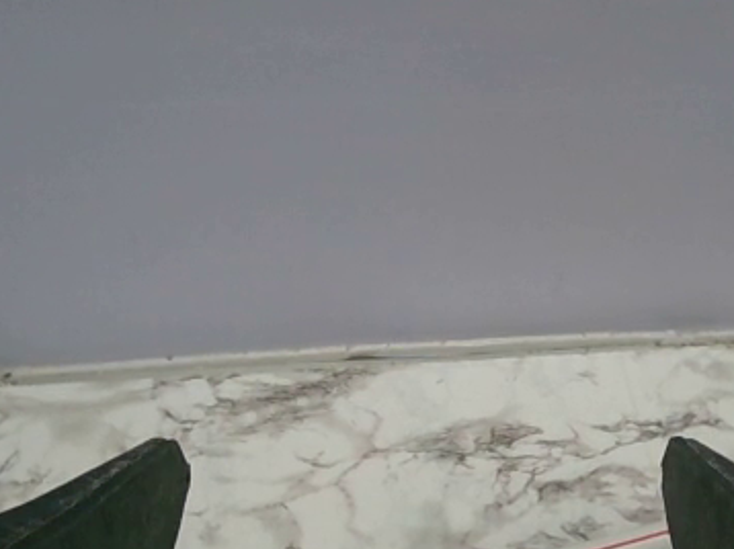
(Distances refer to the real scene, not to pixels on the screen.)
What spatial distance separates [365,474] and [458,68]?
0.289 m

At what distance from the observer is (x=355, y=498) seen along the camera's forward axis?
56.8 cm

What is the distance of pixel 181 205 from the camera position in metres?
0.558

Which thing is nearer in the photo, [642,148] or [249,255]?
[642,148]

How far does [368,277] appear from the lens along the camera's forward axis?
61.1 cm

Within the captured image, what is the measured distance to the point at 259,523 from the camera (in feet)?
1.837

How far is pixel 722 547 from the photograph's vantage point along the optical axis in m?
0.106

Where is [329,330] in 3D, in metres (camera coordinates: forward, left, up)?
(0.653, 0.029, -0.046)

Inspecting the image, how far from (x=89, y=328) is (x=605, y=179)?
404mm

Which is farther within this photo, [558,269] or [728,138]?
[558,269]

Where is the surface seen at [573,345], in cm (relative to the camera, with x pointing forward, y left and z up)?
(65.1, -17.1, -5.8)

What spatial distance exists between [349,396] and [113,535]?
512 mm

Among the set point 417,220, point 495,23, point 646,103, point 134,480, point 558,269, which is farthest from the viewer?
point 558,269

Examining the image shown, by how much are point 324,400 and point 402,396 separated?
0.061m

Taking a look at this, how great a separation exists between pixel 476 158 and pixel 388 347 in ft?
0.638

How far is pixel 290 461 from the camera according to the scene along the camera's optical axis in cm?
59.2

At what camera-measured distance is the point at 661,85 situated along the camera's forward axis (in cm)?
48.8

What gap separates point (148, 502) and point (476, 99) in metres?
0.403

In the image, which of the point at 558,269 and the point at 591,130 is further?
the point at 558,269

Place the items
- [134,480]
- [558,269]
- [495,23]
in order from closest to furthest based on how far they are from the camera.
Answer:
[134,480], [495,23], [558,269]

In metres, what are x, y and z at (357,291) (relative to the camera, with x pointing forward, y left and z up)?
(0.622, 0.006, -0.014)

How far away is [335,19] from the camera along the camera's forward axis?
460 millimetres

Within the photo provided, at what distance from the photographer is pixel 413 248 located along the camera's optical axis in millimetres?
590
